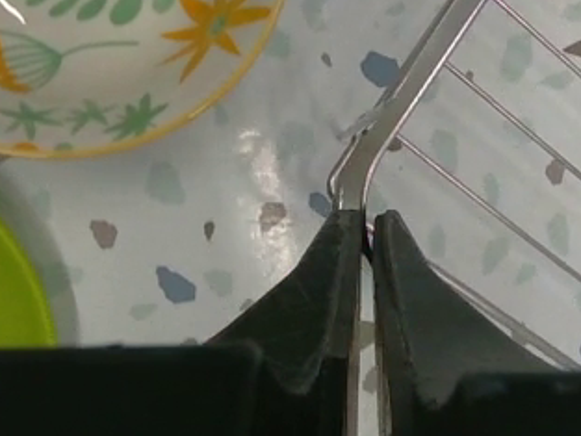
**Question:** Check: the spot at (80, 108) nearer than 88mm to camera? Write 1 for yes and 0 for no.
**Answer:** 0

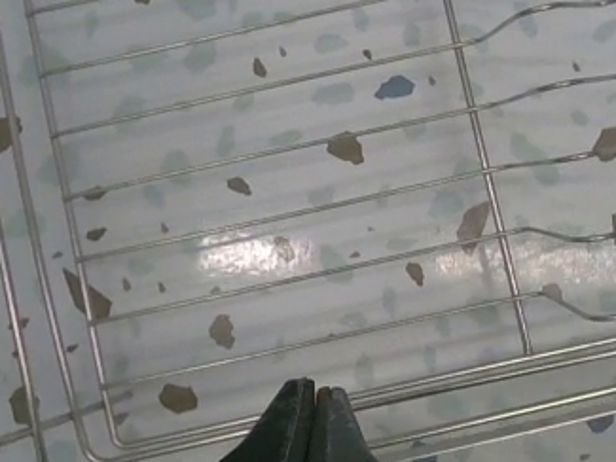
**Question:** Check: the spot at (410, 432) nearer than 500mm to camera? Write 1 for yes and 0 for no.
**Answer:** 1

